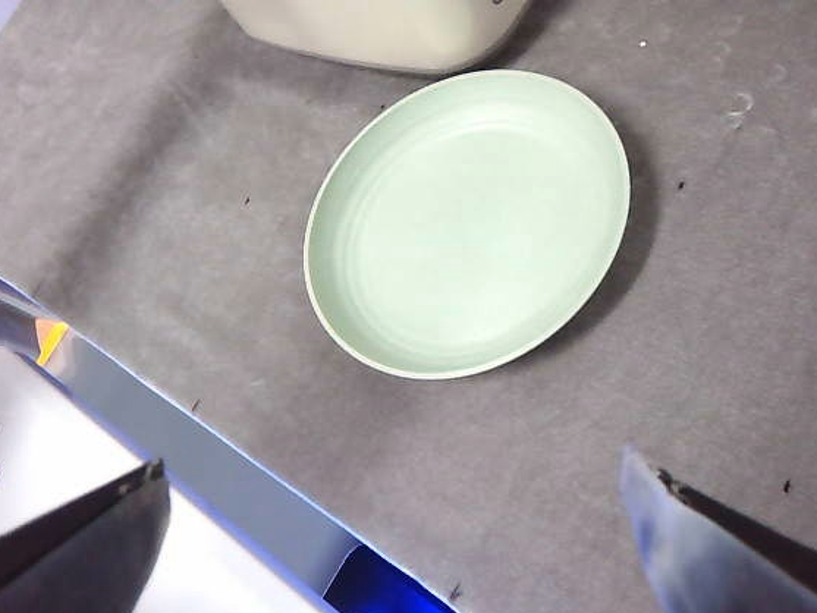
> Where is the plate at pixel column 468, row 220 left-right relative to the gripper fingers, and how far? (Unit: m) Round it. Reply in plain English.
Something like 0.04 meters to the right.
> What's the approach distance from the fingertips to the plate? (Unit: m) Round it. Reply in plain English.
Around 0.29 meters to go.
